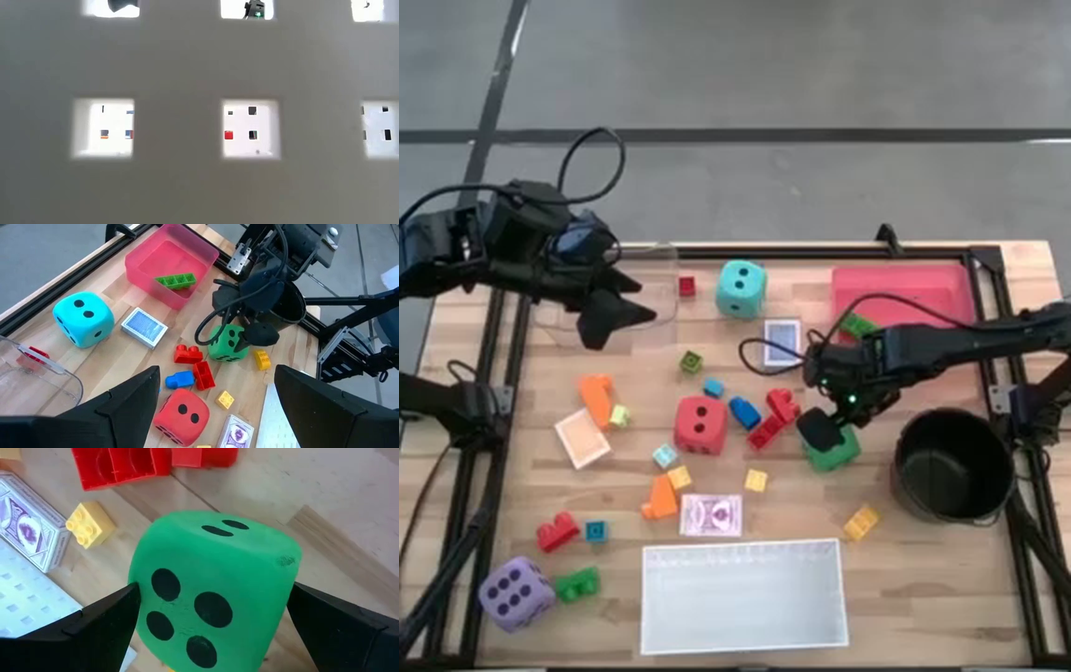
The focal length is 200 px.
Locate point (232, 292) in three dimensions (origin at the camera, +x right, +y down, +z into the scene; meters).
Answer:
(0.060, -0.087, 0.390)

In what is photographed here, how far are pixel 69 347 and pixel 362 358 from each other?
97.7 centimetres

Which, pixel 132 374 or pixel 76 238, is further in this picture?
pixel 76 238

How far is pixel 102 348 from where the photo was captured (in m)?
0.43

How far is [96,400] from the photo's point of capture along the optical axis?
0.220ft

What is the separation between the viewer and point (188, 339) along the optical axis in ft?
1.74

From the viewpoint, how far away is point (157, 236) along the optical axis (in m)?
0.62

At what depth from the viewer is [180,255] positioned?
0.66 m

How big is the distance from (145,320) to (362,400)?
0.46m

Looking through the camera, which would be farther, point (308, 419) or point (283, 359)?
point (283, 359)

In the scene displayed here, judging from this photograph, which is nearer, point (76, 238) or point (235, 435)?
point (235, 435)

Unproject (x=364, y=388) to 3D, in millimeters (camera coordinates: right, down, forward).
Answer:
(1801, 560, 2203)

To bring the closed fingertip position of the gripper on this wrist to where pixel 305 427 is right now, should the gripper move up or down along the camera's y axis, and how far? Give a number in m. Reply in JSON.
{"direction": "down", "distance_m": 0.017}

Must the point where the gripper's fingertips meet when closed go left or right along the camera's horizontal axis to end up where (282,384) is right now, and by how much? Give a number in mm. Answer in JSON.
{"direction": "right", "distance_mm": 30}

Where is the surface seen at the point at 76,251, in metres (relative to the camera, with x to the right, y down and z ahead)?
(-0.905, -0.623, 1.443)

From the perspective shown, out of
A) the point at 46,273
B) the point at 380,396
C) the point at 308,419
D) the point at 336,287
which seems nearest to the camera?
the point at 308,419

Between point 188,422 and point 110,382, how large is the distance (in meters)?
0.18

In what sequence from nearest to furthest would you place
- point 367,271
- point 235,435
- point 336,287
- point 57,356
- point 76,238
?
point 57,356 < point 235,435 < point 76,238 < point 336,287 < point 367,271

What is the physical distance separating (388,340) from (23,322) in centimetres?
256.7

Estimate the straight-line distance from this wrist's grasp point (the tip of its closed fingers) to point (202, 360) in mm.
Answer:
411

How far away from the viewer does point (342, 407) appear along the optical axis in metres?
0.06

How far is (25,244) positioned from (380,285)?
481.9cm

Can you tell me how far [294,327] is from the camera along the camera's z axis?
0.73 meters

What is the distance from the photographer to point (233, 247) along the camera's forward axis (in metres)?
0.79

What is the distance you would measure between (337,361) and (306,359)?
20.9cm

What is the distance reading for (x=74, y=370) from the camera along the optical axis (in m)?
0.39

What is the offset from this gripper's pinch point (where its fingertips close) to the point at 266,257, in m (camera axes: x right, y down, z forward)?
(0.100, -0.154, 0.229)
